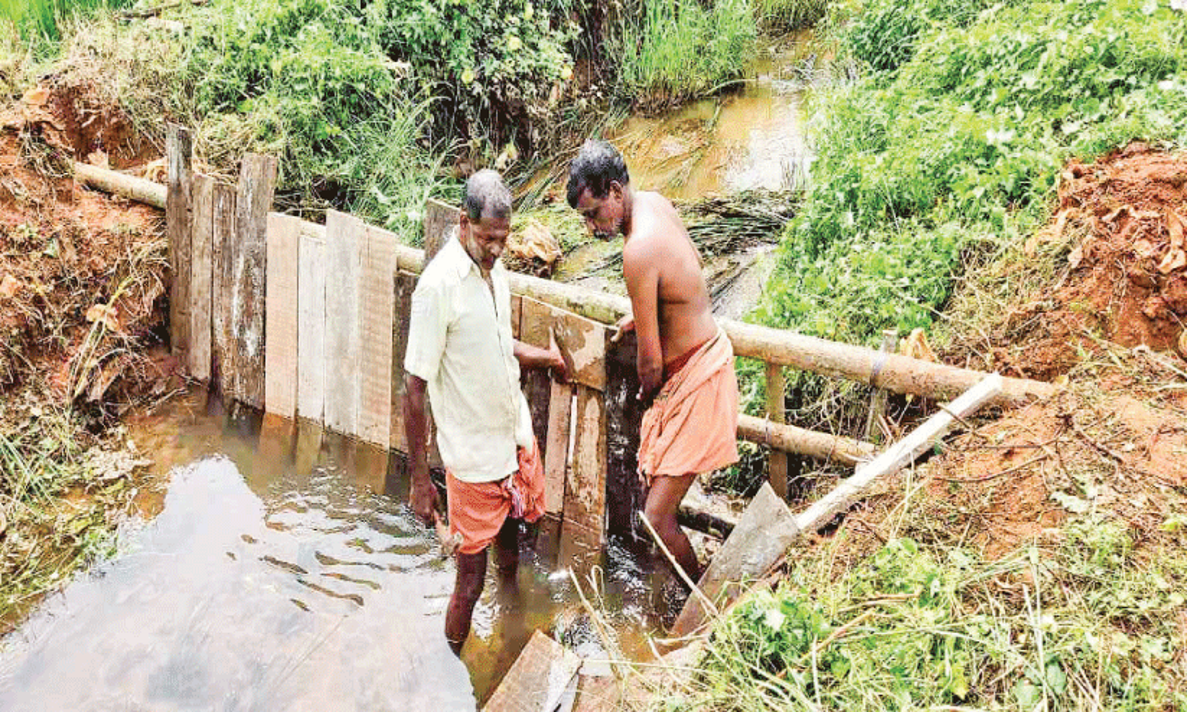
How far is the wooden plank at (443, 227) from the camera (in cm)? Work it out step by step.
Edge pixels: (434, 198), (427, 263)
Actual span: about 29.9 cm
Span in the image = sqrt((434 - 427)^2 + (263 - 198)^2) = 65 px
Focal length: about 1020 px
Distance from the camera = focal length * actual span / span in the image = 1020 * 29.9 / 65 = 469.2 cm
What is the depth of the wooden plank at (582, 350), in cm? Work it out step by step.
Edge pixels: (578, 315), (578, 384)
Actual span: about 30.0 cm
Span in the image = 384 - 315 = 69 px
Distance from the camera = focal length * actual span / span in the image = 1020 * 30.0 / 69 = 443.5 cm
